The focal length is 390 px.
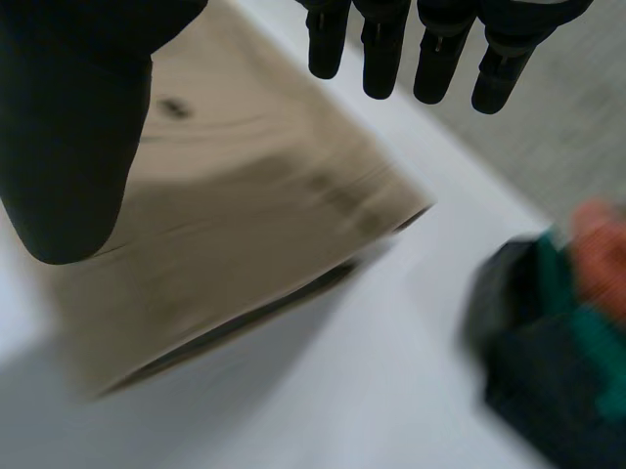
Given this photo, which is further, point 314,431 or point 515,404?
point 515,404

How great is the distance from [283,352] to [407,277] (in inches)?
5.17

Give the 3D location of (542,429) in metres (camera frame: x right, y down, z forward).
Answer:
(0.134, 0.114, 0.219)

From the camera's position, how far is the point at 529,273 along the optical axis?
316 mm

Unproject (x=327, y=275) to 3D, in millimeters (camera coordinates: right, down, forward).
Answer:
(11, 27, 242)

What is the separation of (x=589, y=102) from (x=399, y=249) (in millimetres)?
409

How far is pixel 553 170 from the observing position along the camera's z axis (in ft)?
1.834

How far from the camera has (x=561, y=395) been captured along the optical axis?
20.8cm

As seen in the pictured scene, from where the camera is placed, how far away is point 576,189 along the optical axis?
553 mm

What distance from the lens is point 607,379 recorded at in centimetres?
20.5

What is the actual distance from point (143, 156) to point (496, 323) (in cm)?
24.5

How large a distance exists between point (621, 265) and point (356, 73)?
42.6 centimetres

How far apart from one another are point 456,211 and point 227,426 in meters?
0.339

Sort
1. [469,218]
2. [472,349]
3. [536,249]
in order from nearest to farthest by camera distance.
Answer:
[472,349] < [536,249] < [469,218]

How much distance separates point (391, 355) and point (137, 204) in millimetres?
165

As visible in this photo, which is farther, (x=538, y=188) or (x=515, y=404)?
(x=538, y=188)

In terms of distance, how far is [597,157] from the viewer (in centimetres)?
52.7

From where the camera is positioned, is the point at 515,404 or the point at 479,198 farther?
the point at 479,198

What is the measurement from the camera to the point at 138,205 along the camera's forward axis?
195 millimetres

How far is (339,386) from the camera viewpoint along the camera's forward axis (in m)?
0.196

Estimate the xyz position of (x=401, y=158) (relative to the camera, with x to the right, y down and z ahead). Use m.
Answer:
(0.102, -0.080, 0.427)

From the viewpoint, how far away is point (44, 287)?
15.2 cm

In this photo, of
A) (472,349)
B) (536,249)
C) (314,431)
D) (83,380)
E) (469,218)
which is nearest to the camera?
(83,380)
